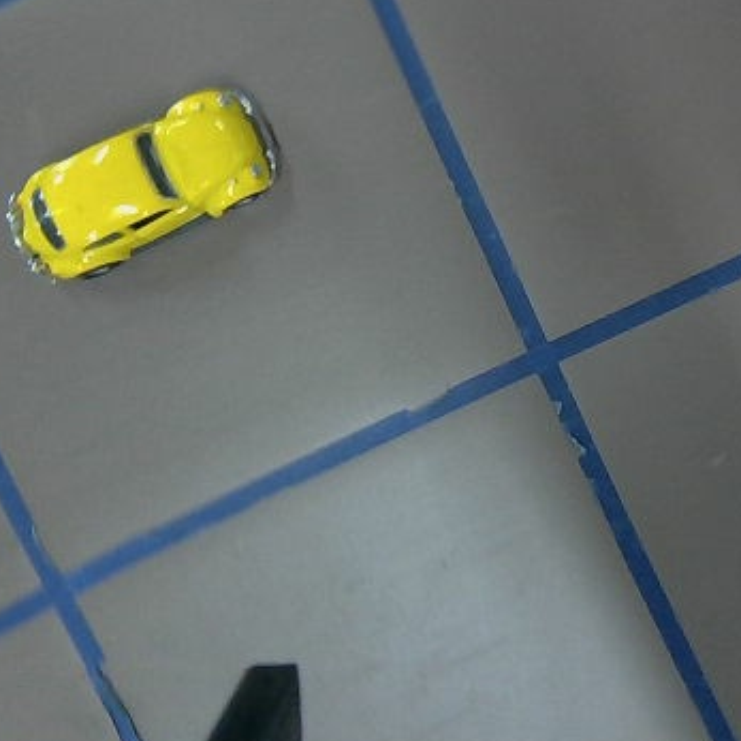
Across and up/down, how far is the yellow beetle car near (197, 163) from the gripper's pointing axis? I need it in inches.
Left: 5.6 in; up: 3.9 in

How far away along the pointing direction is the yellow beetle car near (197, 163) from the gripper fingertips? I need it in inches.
About 9.7 in

